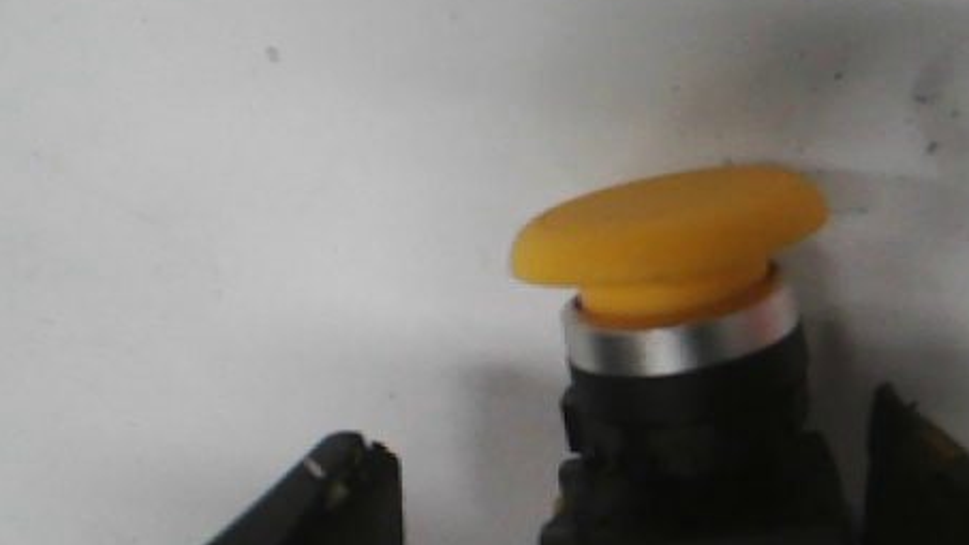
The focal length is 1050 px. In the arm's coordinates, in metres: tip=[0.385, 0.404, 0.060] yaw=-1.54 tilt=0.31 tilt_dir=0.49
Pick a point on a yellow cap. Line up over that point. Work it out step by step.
Yellow cap: pixel (666, 251)
Spot straight below the gripper: (641, 481)
Error right in the picture ≈ 0.004 m
Error up in the picture ≈ 0.028 m
Picture right, in the arm's axes = (cos(yaw), sin(yaw)) = (cos(-1.54), sin(-1.54)) = (0.031, -1.000)
Picture up, in the arm's axes = (-sin(yaw), cos(yaw)) = (1.000, 0.031)
Move = error right × picture right + error up × picture up = 0.004 × (0.031, -1.000) + 0.028 × (1.000, 0.031) = (0.028, -0.003) m
New position = tip + move = (0.385, 0.404) + (0.028, -0.003) = (0.413, 0.401) m
Distance to move = √(0.028² + (-0.003)²) = 0.028 m
Lined up before the move (within 0.02 m)? 0.028 ≥ 0.02, so no
